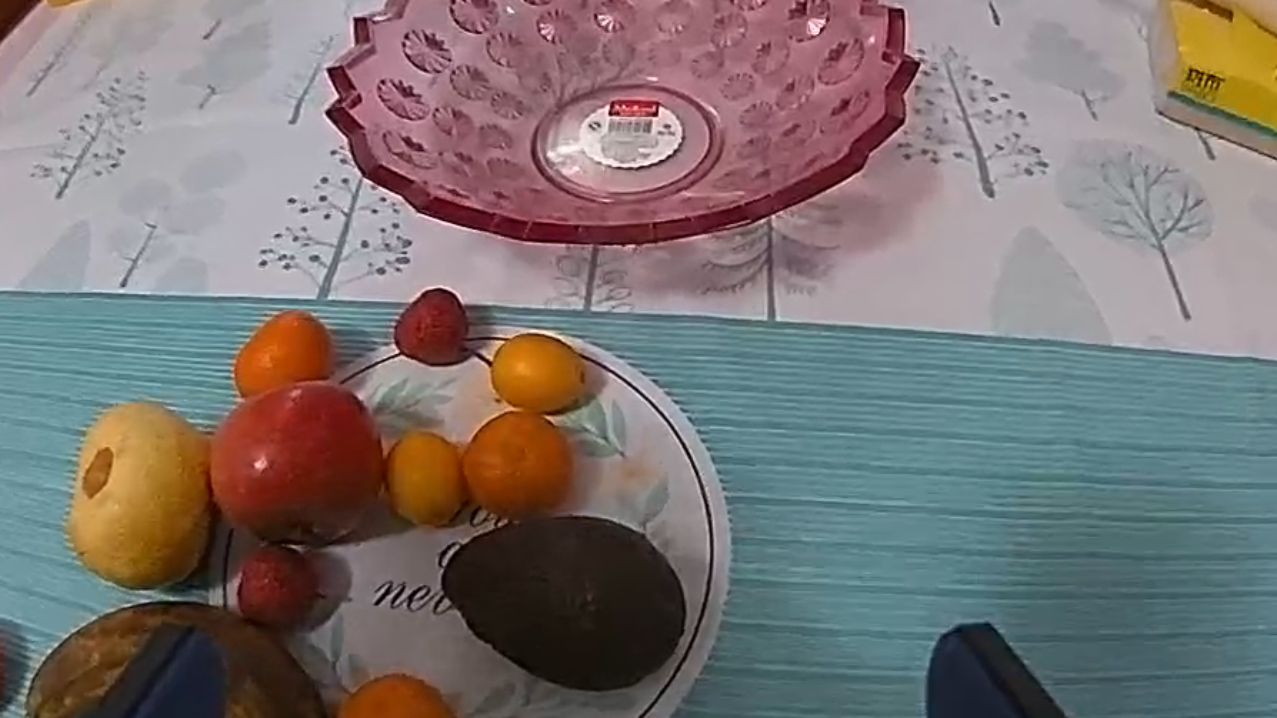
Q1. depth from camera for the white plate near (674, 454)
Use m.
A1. The camera is 0.338 meters from the white plate near (674, 454).

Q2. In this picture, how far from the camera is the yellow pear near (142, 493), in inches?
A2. The yellow pear near (142, 493) sits about 11.3 inches away.

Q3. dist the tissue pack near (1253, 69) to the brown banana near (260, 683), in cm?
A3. Roughly 58.3 centimeters in a straight line.

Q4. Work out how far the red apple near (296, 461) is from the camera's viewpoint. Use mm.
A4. Looks like 292 millimeters.

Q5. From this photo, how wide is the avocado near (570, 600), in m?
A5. 0.079 meters

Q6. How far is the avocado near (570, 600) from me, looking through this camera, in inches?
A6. Approximately 10.4 inches.

